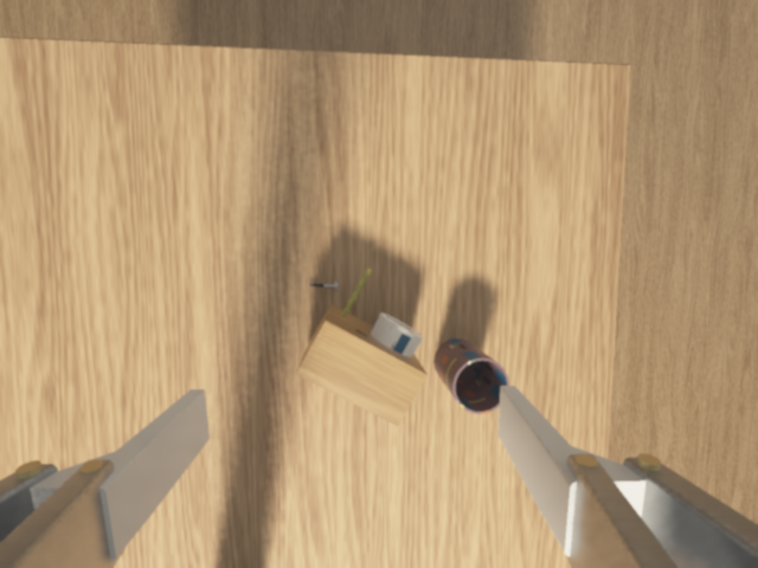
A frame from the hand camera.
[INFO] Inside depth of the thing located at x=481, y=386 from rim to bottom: 6.9 centimeters
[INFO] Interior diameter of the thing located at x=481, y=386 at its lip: 4.7 centimeters
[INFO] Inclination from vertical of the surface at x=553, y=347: 90°
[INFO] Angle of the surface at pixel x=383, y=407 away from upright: 90°
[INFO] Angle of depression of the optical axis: 83°
